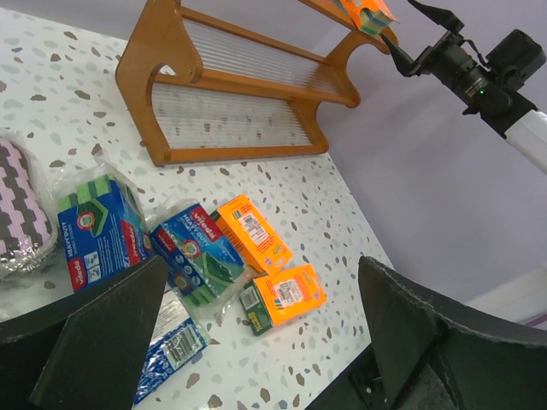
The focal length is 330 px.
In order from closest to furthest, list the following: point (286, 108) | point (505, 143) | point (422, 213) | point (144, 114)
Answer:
point (144, 114) → point (505, 143) → point (422, 213) → point (286, 108)

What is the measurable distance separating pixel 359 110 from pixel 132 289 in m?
0.873

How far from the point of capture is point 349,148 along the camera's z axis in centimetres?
92.3

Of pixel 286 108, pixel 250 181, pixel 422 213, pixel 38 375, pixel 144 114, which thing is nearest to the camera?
pixel 38 375

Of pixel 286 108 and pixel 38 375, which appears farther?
pixel 286 108

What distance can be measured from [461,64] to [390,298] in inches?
22.22

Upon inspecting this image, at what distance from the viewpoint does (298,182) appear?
0.760m

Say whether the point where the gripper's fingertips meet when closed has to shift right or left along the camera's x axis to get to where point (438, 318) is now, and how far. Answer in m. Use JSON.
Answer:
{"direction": "right", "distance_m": 0.047}

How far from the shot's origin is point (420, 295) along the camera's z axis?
9.6cm

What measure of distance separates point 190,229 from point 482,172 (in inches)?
25.62

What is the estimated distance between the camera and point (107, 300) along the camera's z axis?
0.316 ft

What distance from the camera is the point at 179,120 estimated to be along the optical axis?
1.975 feet

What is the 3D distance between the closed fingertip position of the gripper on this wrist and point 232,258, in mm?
306

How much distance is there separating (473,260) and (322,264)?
37.7 centimetres

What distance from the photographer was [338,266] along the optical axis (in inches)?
27.60

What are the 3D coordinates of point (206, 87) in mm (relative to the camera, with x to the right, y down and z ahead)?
(-151, -249, 688)

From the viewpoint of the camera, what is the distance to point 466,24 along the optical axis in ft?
2.340

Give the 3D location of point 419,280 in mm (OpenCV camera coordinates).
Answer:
(360, 187, 852)

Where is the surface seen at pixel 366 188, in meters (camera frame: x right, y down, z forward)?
(0.237, -0.053, 0.908)

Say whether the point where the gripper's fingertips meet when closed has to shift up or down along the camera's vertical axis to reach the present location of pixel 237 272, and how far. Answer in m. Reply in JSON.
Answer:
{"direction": "down", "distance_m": 0.060}

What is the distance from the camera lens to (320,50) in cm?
88.5

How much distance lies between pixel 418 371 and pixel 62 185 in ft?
1.296

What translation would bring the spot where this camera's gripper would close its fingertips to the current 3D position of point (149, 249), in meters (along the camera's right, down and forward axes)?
(-0.143, 0.025, 0.240)

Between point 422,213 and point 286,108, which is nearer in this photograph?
point 422,213

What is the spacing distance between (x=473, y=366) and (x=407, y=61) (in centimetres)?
61.0

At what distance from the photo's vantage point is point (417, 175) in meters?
0.820
